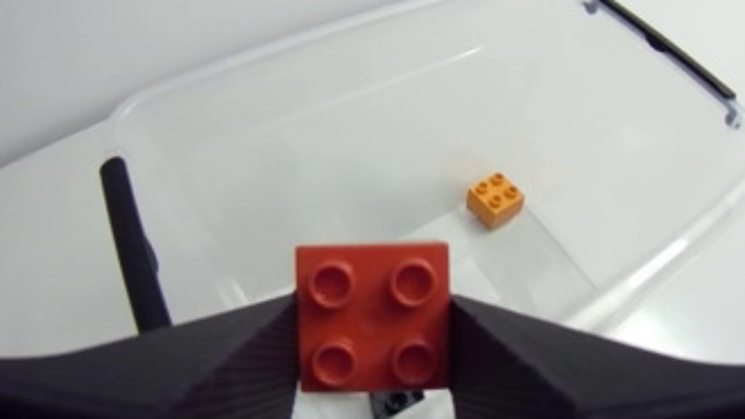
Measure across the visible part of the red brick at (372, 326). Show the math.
Physical span: about 3.1 cm
Edge pixels: (372, 243), (372, 392)
Apparent span = 392 - 243 = 149 px
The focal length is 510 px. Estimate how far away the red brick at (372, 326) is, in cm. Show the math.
Distance from the camera = focal length * physical span / apparent span = 510 * 3.1 / 149 = 10.6 cm
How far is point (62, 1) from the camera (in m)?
0.383
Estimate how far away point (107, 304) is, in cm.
34.1
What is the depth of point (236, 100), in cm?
24.3
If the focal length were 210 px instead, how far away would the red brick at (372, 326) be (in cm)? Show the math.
Distance from the camera = focal length * physical span / apparent span = 210 * 3.1 / 149 = 4.4 cm
